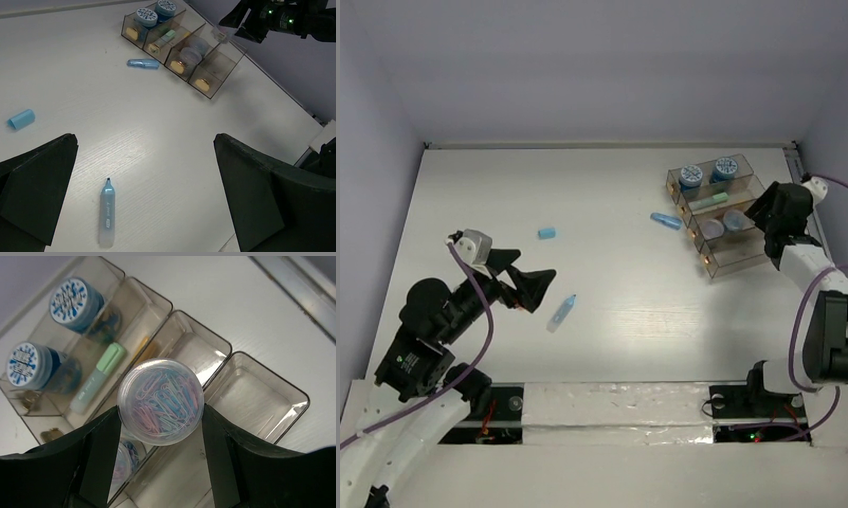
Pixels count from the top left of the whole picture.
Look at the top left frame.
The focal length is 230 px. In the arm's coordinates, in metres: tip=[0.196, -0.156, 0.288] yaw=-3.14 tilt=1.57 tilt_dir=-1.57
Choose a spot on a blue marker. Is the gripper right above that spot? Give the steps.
Blue marker: at (106, 212)
Going straight down, the gripper lands at: (100, 230)
Offset right in the image ≈ 0.006 m
Offset up in the image ≈ 0.025 m
Image right, in the arm's axes = (cos(yaw), sin(yaw)) = (cos(-3.14), sin(-3.14)) = (-1.000, -0.002)
Image up, in the arm's axes = (-sin(yaw), cos(yaw)) = (0.002, -1.000)
Move = offset right · image right + offset up · image up = 0.006 · (-1.000, -0.002) + 0.025 · (0.002, -1.000) = (-0.006, -0.025) m
Target = tip + move = (0.196, -0.156) + (-0.006, -0.025) = (0.190, -0.181) m
Distance to move = √((-0.006)² + (-0.025)²) = 0.026 m
Lined up (within 0.02 m)? 0.026 ≥ 0.02, so no
